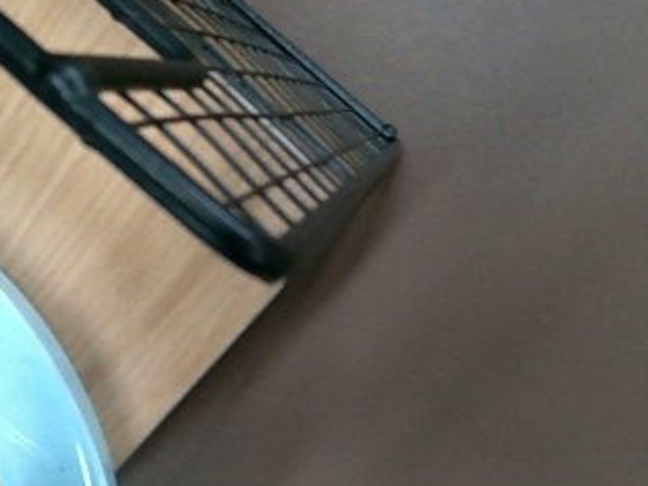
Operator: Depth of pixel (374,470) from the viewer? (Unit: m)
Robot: 0.348m
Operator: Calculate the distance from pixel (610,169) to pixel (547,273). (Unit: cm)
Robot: 4.5cm
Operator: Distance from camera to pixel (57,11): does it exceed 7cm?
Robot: Yes
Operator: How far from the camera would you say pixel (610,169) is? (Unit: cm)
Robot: 31.2cm
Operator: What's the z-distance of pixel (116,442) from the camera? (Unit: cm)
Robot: 18.3cm
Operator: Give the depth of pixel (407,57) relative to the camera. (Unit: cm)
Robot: 31.5cm
